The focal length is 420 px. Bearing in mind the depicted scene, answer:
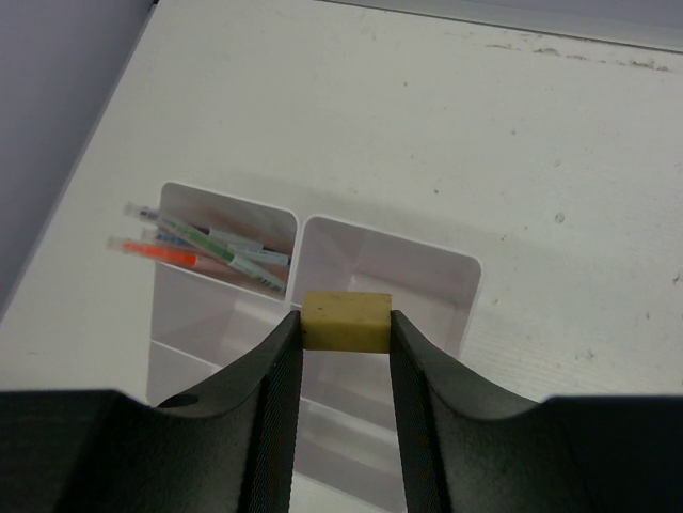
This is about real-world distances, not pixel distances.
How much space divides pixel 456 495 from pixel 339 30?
43.8 centimetres

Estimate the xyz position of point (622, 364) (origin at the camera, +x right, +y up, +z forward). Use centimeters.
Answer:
(19.3, -7.2, 29.4)

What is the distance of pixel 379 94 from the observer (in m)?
0.385

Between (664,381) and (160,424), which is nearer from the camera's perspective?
(160,424)

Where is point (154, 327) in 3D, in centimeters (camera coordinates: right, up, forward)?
(-12.8, -4.2, 27.2)

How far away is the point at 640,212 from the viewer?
315mm

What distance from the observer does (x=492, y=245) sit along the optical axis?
332 mm

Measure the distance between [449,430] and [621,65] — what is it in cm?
40.0

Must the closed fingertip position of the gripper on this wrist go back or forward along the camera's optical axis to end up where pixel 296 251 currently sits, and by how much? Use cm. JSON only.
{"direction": "forward", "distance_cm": 7.5}

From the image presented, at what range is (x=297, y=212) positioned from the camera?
1.227 feet

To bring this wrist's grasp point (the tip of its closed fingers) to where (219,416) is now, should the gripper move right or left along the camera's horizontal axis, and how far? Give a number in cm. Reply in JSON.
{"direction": "left", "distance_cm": 1.7}

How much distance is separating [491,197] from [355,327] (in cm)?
24.4

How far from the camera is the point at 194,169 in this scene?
40.8cm

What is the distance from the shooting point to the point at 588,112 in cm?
34.1

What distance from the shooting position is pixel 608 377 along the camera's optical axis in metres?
0.294

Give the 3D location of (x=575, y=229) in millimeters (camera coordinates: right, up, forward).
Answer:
(174, 26, 321)

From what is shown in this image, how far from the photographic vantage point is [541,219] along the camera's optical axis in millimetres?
328

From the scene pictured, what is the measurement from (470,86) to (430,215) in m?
0.125

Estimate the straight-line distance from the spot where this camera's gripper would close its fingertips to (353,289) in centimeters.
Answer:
18.4

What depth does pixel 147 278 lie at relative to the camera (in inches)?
15.34

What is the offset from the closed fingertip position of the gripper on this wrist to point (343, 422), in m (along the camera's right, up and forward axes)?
(-0.004, -0.105, 0.173)

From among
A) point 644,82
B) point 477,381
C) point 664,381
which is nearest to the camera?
point 477,381

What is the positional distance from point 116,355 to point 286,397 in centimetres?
33.9

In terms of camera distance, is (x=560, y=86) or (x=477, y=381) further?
(x=560, y=86)

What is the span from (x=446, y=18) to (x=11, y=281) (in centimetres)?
52.0

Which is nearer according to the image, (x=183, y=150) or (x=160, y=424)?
(x=160, y=424)

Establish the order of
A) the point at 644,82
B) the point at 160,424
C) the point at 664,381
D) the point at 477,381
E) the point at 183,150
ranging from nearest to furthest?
the point at 160,424
the point at 477,381
the point at 664,381
the point at 644,82
the point at 183,150
